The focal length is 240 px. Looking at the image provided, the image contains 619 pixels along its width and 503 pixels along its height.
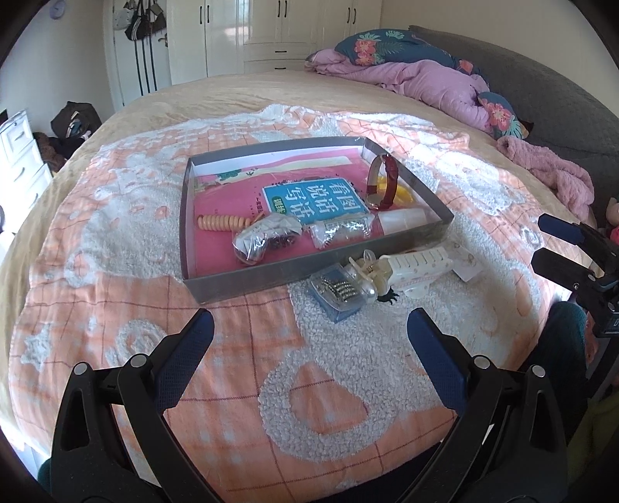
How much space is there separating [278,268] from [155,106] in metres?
1.029

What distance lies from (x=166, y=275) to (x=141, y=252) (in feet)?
0.180

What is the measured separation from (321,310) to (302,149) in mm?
272

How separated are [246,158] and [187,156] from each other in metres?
0.139

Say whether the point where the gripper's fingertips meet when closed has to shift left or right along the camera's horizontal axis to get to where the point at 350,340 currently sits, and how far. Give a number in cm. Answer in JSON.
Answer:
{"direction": "right", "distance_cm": 3.4}

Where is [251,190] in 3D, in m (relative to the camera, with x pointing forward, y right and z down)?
(0.305, -0.077, -0.075)

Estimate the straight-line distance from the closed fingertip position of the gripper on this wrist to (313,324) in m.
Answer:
0.072

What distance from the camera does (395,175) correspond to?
0.260 metres

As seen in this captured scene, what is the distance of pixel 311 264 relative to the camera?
0.209 metres

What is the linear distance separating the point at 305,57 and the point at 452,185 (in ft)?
8.554

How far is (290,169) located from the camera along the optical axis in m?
0.352

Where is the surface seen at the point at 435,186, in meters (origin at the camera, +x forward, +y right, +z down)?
(0.351, 0.212, -0.101)

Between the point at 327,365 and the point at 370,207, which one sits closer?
the point at 327,365

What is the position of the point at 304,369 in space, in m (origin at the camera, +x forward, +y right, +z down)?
(0.167, -0.004, 0.095)

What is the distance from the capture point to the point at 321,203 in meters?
0.298

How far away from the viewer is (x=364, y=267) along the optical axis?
212 mm

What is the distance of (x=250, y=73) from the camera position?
122.9 centimetres

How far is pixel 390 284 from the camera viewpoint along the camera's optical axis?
0.206 metres

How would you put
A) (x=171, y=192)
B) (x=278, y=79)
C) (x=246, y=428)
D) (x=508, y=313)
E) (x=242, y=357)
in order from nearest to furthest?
(x=246, y=428)
(x=242, y=357)
(x=508, y=313)
(x=171, y=192)
(x=278, y=79)

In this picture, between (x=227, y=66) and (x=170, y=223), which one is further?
(x=227, y=66)

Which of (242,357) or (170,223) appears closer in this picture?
(242,357)

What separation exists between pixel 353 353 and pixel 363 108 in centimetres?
75.3

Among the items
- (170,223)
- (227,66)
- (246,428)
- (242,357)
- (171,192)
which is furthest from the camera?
(227,66)

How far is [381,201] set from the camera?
11.16 inches

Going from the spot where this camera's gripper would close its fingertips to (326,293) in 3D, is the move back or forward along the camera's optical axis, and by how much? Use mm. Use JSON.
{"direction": "forward", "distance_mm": 64}

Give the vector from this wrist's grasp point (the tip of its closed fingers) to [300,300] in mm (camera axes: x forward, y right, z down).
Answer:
(78, -8, 13)

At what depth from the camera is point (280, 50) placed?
190.4 cm
